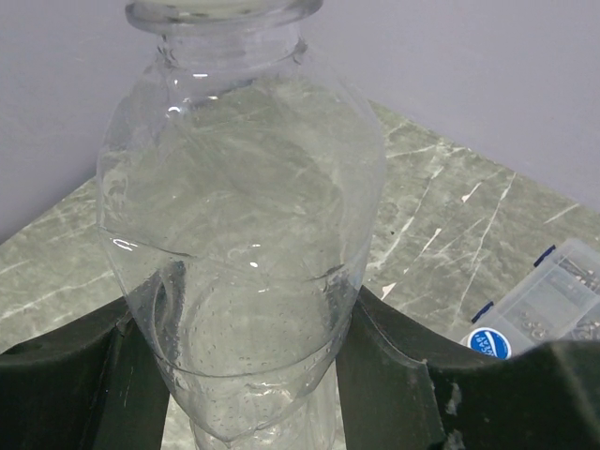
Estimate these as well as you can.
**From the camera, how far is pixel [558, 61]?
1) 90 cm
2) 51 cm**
2

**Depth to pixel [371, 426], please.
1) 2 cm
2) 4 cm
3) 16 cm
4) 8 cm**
4

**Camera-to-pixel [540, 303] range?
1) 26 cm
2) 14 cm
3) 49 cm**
3

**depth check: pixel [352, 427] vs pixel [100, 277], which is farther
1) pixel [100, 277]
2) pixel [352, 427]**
1

